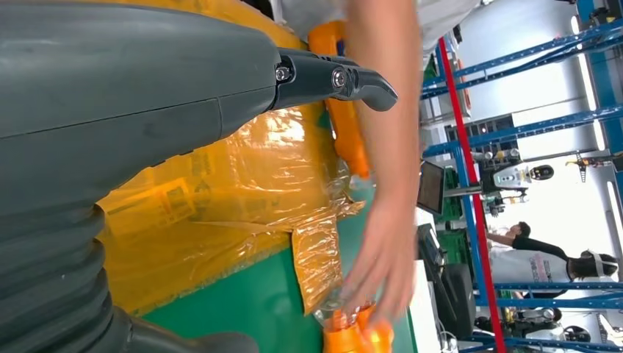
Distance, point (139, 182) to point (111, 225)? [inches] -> Looks like 1.5 in.
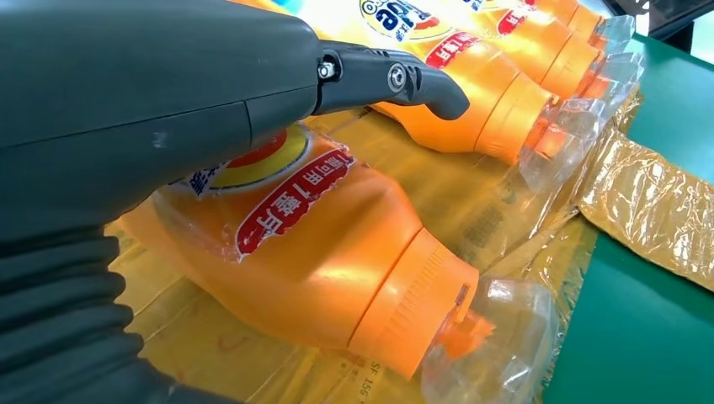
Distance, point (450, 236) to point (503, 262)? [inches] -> Looks like 1.3 in.
